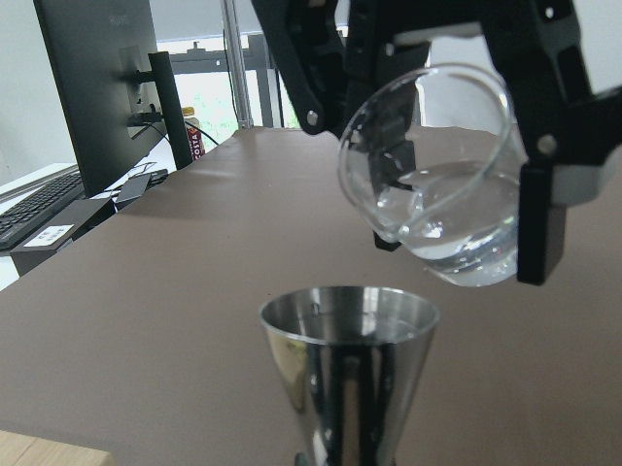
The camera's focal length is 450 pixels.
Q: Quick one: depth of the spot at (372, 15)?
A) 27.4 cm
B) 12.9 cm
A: B)
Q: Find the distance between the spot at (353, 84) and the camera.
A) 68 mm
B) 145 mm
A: B)
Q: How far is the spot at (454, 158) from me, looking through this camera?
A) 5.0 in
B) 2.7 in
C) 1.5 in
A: A)
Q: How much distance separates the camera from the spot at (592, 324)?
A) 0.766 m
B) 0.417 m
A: B)
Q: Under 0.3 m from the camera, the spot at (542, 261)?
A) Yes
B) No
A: A)
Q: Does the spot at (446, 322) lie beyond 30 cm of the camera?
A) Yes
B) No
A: A)
